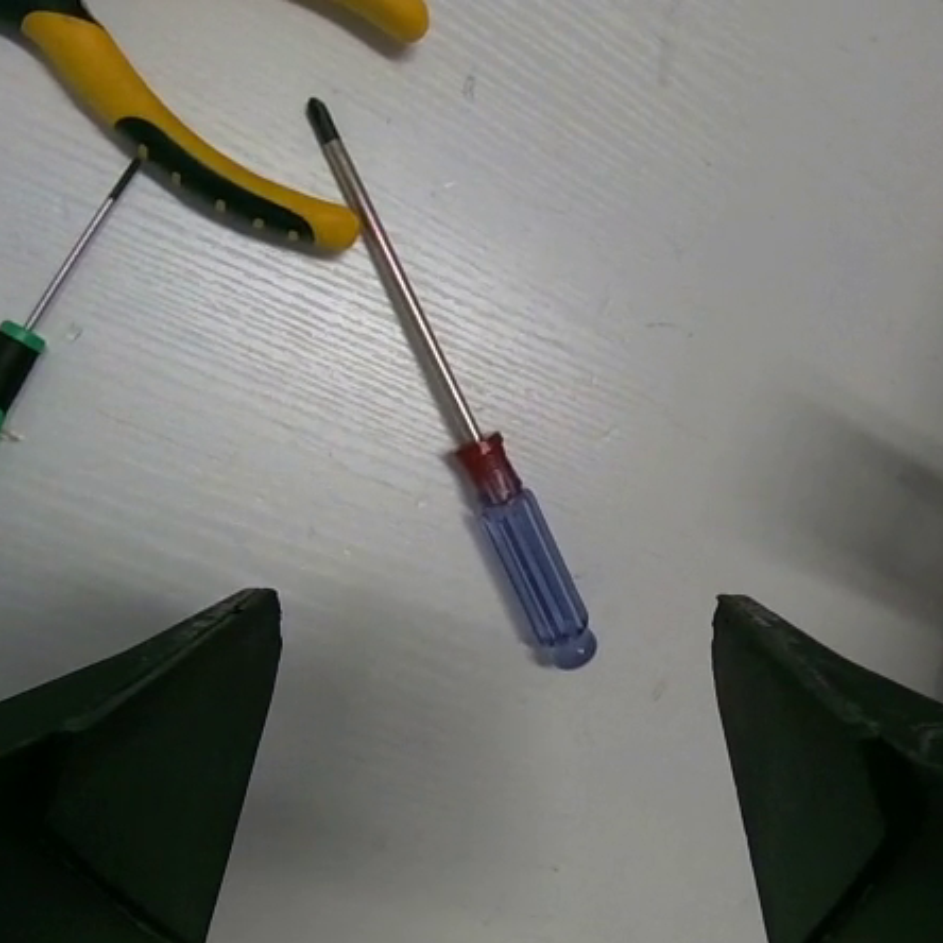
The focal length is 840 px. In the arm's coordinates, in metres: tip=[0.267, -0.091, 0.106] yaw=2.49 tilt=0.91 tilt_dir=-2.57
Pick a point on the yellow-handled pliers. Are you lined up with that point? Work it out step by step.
Yellow-handled pliers: at (185, 149)
Where the gripper would land if it went straight down: (370, 563)
Error right in the picture: about -0.048 m
Error up in the picture: about 0.101 m
Picture right, in the arm's axes = (cos(yaw), sin(yaw)) = (cos(2.49), sin(2.49)) = (-0.795, 0.606)
Picture up, in the arm's axes = (-sin(yaw), cos(yaw)) = (-0.606, -0.795)
Move = error right * picture right + error up * picture up = -0.048 * (-0.795, 0.606) + 0.101 * (-0.606, -0.795) = (-0.023, -0.109) m
Target = tip + move = (0.267, -0.091) + (-0.023, -0.109) = (0.244, -0.200) m
Length of the move = sqrt((-0.023)^2 + (-0.109)^2) = 0.111 m
Lined up (within 0.02 m)? 0.111 >= 0.02, so no
